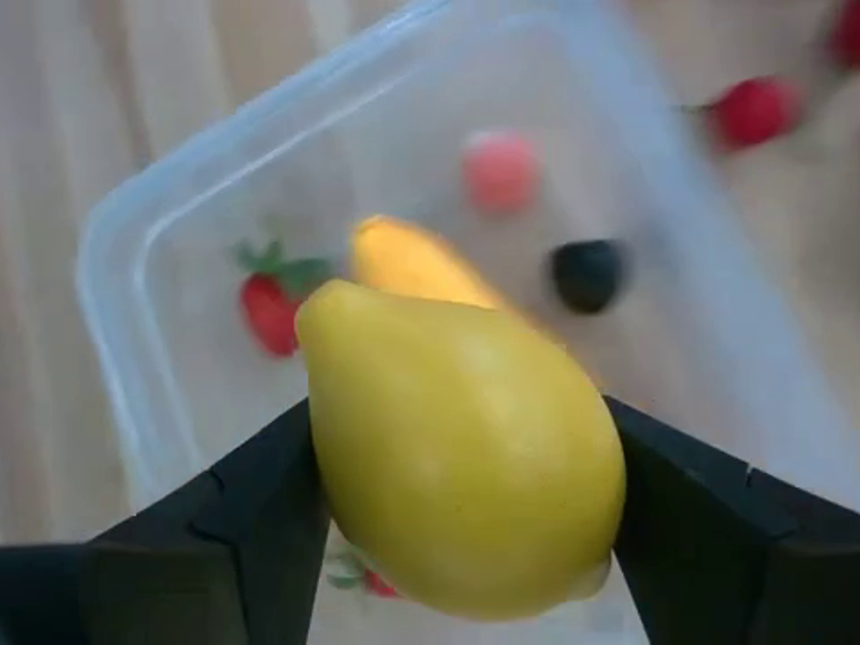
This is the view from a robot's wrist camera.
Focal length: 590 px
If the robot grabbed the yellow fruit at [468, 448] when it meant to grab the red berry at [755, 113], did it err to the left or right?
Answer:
Left
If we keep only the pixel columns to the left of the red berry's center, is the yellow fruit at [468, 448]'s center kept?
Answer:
Yes
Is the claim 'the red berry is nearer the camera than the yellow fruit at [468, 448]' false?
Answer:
Yes
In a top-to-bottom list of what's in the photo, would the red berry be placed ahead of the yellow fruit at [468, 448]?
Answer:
Yes
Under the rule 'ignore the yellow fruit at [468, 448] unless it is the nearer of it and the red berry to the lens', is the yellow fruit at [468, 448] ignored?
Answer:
No
